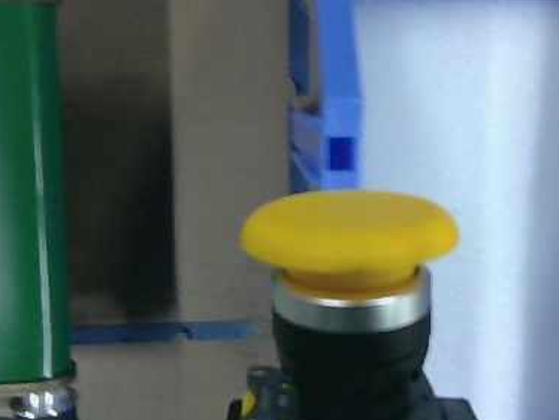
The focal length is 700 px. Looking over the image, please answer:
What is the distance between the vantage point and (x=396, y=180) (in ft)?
1.05

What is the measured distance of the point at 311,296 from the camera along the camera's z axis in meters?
0.13

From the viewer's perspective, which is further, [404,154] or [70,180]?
[70,180]

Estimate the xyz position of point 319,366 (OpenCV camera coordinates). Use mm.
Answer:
(7, 29, 129)

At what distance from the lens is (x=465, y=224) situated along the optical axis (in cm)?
32.6

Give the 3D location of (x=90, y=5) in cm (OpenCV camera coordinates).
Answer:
(-8.9, -9.7, 32.9)

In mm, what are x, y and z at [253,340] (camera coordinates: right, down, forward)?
(-14, 67, 363)

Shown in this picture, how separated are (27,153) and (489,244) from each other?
209mm

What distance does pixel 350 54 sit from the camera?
0.19m

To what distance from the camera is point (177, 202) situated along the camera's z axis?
348 mm

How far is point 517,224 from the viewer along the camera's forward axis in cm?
32.7

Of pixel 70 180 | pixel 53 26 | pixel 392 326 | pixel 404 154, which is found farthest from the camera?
pixel 70 180

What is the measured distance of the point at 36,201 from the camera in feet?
0.91

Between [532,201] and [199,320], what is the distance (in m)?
0.17

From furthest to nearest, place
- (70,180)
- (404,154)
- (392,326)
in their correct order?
1. (70,180)
2. (404,154)
3. (392,326)

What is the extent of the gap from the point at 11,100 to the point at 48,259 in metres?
0.06

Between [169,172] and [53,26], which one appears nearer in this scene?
[53,26]

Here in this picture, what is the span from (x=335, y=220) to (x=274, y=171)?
0.701 ft

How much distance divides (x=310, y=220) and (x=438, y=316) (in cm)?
21.5

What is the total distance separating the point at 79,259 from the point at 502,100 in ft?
0.72

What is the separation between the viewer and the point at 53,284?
0.29m

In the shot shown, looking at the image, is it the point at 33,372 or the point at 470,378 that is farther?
the point at 470,378

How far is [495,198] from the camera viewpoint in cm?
32.4
